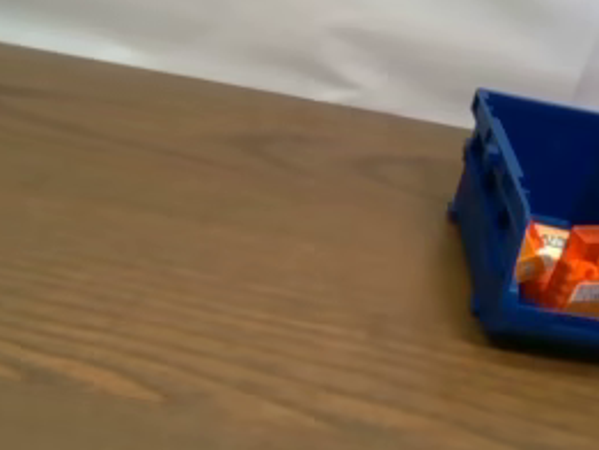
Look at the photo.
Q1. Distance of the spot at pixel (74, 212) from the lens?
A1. around 43 centimeters

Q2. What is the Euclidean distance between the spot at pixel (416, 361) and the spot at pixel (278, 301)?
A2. around 8 centimeters

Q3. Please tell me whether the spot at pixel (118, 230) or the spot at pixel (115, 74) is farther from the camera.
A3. the spot at pixel (115, 74)

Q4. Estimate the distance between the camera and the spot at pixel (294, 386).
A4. around 35 centimeters

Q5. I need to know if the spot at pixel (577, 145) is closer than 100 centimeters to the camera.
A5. yes

